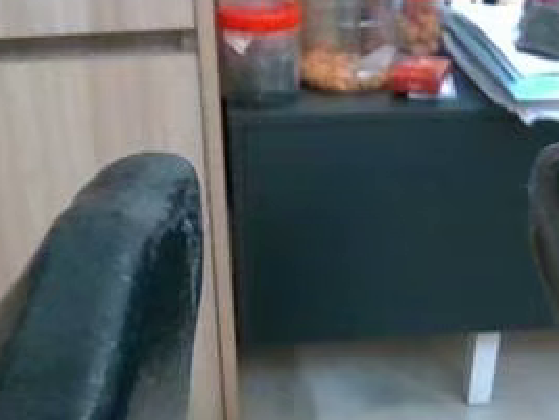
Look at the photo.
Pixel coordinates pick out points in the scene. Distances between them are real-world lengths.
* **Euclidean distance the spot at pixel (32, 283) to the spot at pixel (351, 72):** 40.5 inches.
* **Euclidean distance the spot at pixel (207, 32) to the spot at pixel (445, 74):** 15.0 inches.
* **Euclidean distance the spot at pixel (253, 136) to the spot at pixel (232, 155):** 1.3 inches.
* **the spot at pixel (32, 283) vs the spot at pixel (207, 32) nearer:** The spot at pixel (32, 283).
